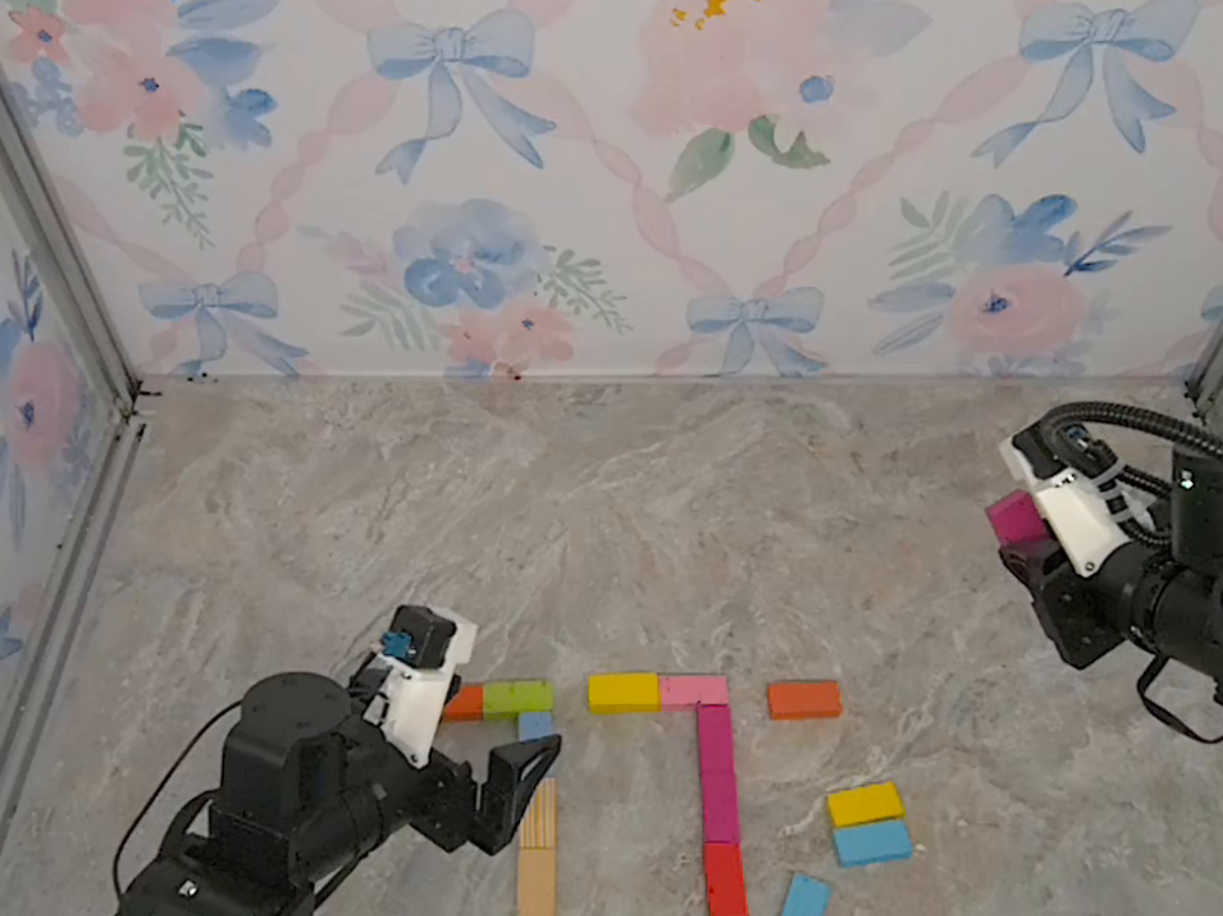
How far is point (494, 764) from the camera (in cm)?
69.1
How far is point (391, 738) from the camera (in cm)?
70.5
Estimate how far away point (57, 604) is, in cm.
111.3
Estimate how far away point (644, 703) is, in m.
0.988
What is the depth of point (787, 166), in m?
1.077
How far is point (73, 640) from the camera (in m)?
1.053
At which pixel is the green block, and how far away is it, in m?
(502, 700), 0.983 m
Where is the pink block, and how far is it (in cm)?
(679, 692), 99.1 cm
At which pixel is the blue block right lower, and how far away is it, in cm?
(857, 846), 91.2 cm
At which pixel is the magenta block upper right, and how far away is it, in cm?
(720, 788), 94.4 cm
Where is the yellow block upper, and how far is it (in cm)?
(607, 692), 98.7 cm
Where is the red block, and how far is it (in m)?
(728, 896), 0.886 m
